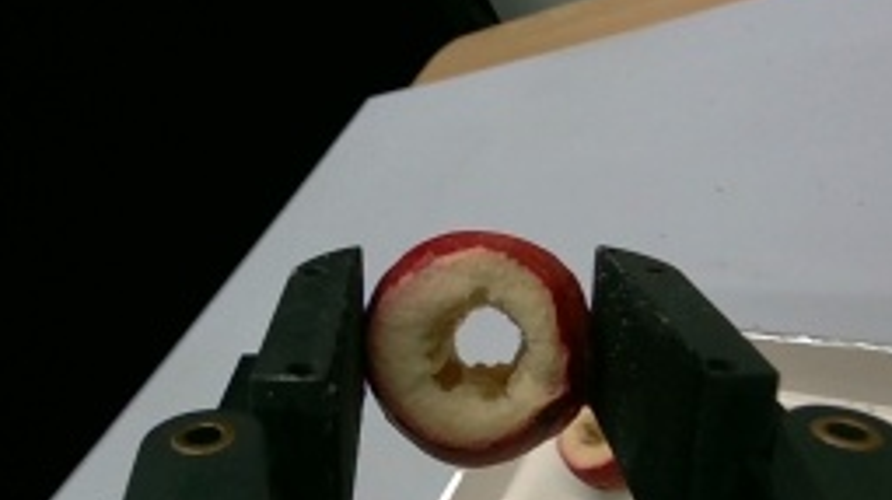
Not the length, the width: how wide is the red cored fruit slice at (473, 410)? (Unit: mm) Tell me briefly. About 23 mm, judging by the image.
